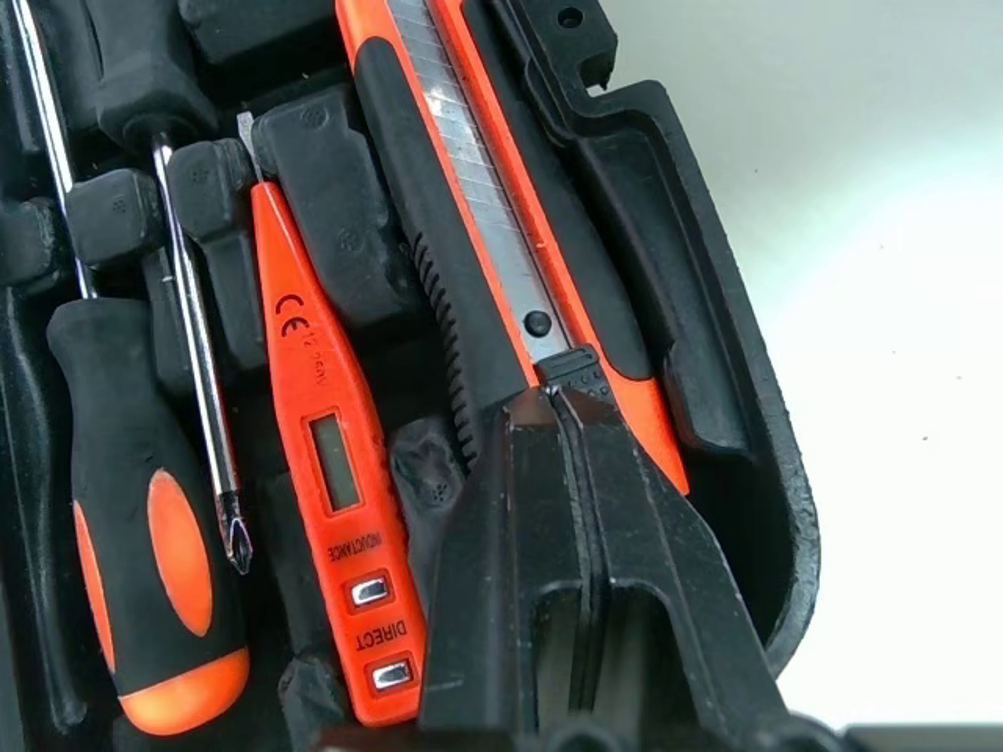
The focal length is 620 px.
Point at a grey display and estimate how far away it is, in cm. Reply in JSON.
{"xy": [336, 462], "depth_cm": 11.1}
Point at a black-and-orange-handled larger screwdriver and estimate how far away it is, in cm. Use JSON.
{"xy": [133, 517], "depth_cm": 10.9}
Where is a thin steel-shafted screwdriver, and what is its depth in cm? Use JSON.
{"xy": [195, 368], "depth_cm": 12.0}
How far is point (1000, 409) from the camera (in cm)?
12.1
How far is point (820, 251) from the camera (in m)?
0.131
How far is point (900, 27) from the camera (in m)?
0.140
